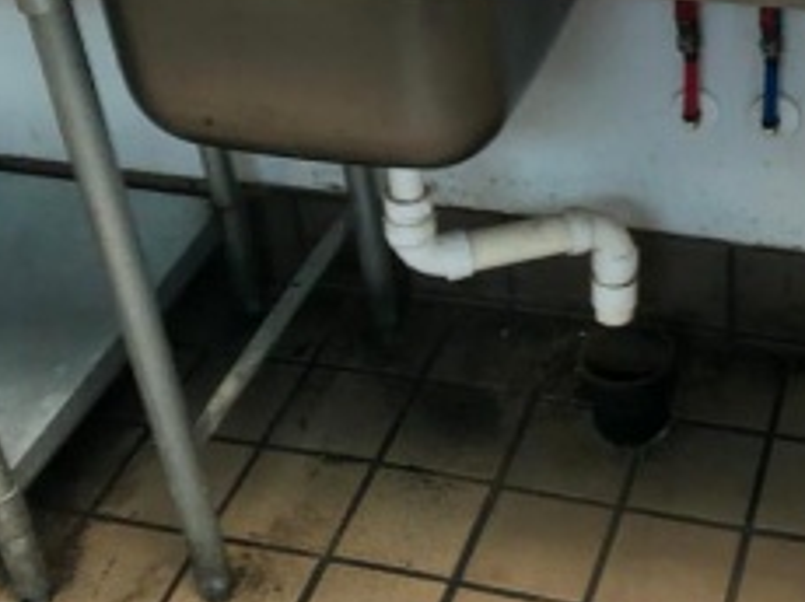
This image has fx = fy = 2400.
### I want to know how far the floor drain pipe seen at (512, 246) is from the spot at pixel (78, 558). [m] Digits only.
0.59

### Find the depth of the floor drain pipe. [m] Digits only.
2.64

### Please tell me whether the spot at pixel (330, 50) or the spot at pixel (78, 526) is farther from the camera.
spot at pixel (78, 526)

### Work out how far the spot at pixel (78, 558) is from the camera's viewpoint. [m] Digits only.
2.65

### how far is the spot at pixel (22, 369) from the spot at pixel (78, 526) in real life
[m] Digits only.
0.19

